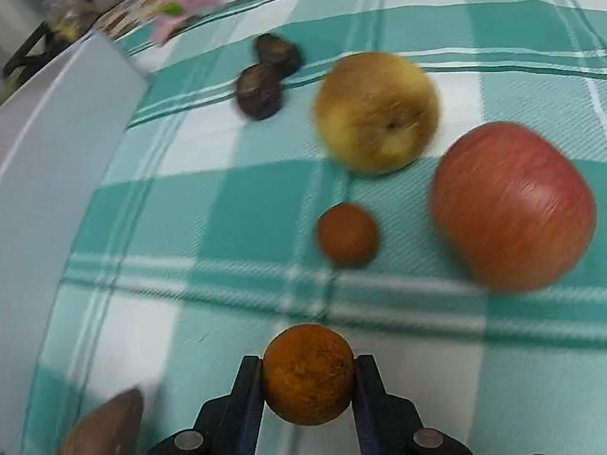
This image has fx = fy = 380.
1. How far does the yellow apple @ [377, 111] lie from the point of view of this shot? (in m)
The distance between the lens and the yellow apple @ [377, 111] is 0.160 m.
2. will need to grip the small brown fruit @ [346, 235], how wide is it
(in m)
The width across the small brown fruit @ [346, 235] works out to 0.029 m.
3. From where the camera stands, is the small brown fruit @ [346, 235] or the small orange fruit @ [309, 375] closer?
Of the small brown fruit @ [346, 235] and the small orange fruit @ [309, 375], the lower depth value goes to the small orange fruit.
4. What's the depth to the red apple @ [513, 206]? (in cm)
The red apple @ [513, 206] is at a depth of 10.9 cm.
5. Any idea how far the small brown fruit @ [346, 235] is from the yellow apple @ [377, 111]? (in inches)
The distance separating the small brown fruit @ [346, 235] and the yellow apple @ [377, 111] is roughly 2.3 in.
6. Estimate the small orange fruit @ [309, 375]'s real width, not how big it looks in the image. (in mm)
The real width of the small orange fruit @ [309, 375] is roughly 29 mm.
